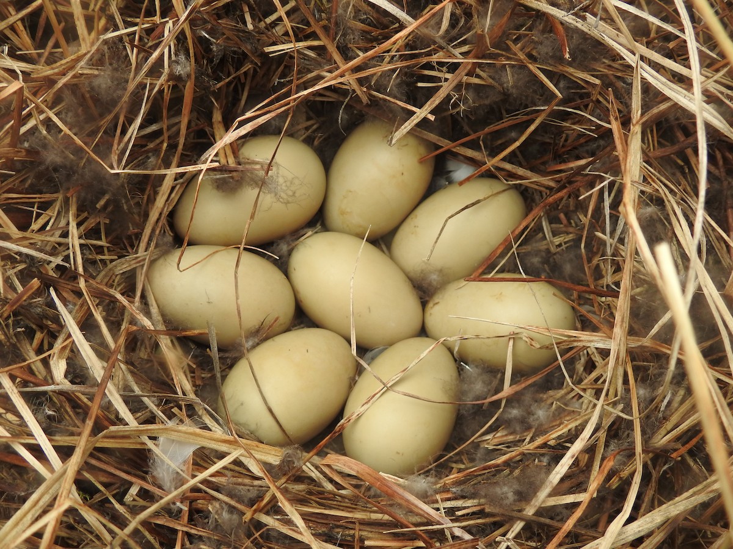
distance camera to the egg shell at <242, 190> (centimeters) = 28.2
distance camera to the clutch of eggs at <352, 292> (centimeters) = 27.5
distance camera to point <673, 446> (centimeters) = 24.6
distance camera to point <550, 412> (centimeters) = 27.2
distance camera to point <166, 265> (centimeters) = 27.7
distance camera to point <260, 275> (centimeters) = 28.3
